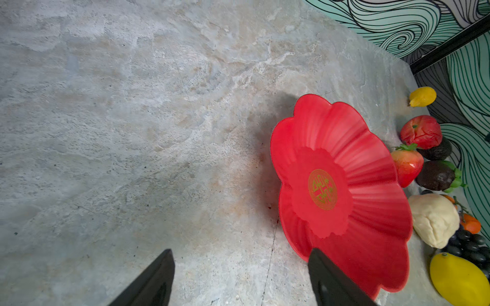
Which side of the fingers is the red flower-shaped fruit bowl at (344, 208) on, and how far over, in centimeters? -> right: 17.0
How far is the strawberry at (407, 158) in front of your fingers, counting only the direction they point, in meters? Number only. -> 0.236
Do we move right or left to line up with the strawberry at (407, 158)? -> right
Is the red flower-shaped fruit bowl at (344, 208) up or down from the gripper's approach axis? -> down
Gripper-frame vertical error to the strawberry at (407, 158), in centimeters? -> down: 6.6
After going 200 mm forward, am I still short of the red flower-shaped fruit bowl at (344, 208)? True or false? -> False.
